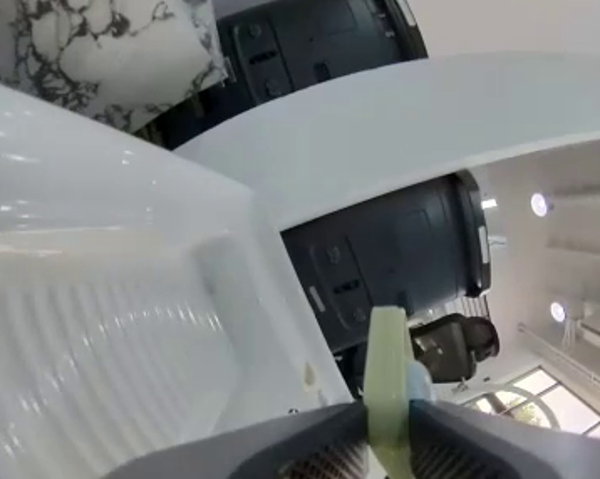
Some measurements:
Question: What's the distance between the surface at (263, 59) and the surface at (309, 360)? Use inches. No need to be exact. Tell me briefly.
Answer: Somewhere around 34 in.

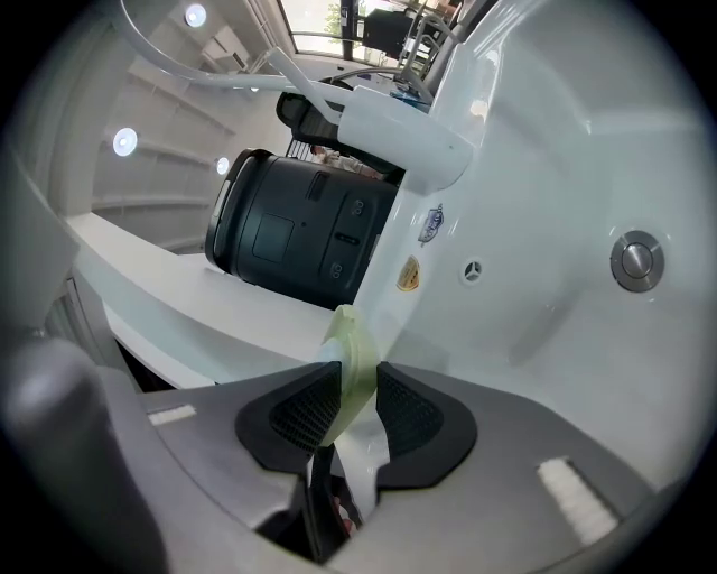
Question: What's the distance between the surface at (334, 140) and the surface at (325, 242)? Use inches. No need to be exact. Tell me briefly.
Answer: Somewhere around 23 in.

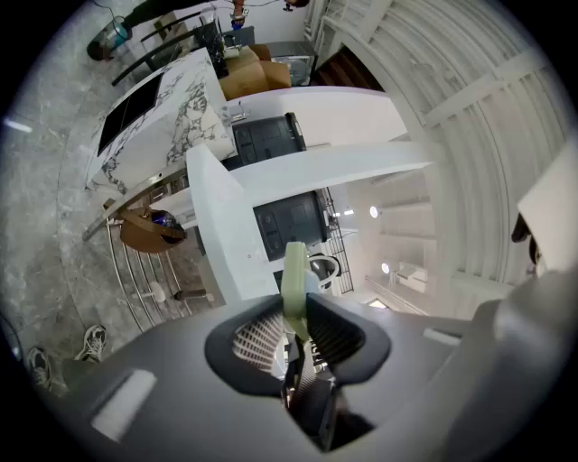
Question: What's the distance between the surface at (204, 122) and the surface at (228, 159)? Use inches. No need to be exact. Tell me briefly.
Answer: Somewhere around 28 in.

